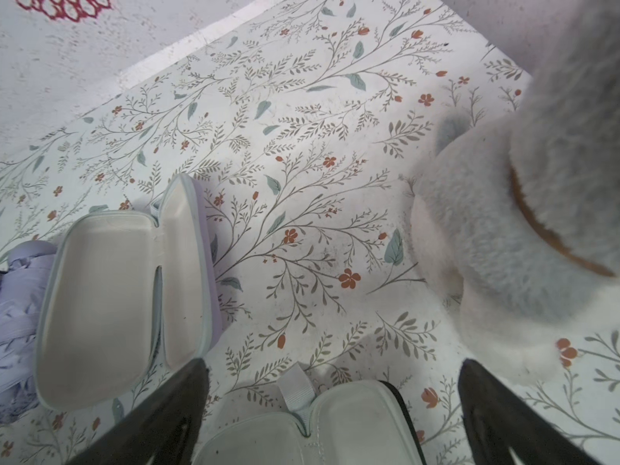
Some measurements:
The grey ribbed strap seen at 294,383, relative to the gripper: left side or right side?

Pretty sure it's left.

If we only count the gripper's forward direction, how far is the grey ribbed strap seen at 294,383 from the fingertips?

Around 3.0 inches forward.

